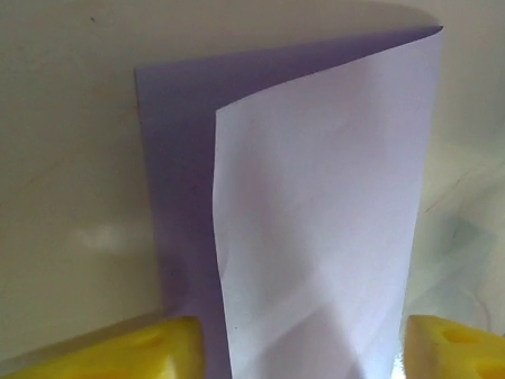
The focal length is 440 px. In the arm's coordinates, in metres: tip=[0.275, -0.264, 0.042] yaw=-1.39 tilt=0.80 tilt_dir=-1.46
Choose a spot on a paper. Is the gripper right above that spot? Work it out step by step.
Paper: at (309, 199)
Spot straight below the gripper: (239, 288)
Offset right in the picture ≈ 0.025 m
Offset up in the picture ≈ 0.014 m
Picture right, in the arm's axes = (cos(yaw), sin(yaw)) = (cos(-1.39), sin(-1.39)) = (0.180, -0.984)
Picture up, in the arm's axes = (-sin(yaw), cos(yaw)) = (0.984, 0.180)
Move = offset right · picture right + offset up · picture up = 0.025 · (0.180, -0.984) + 0.014 · (0.984, 0.180) = (0.018, -0.022) m
New position = tip + move = (0.275, -0.264) + (0.018, -0.022) = (0.293, -0.286) m
Length of the move = √(0.018² + (-0.022)²) = 0.028 m
Lined up (within 0.02 m)? 0.028 ≥ 0.02, so no
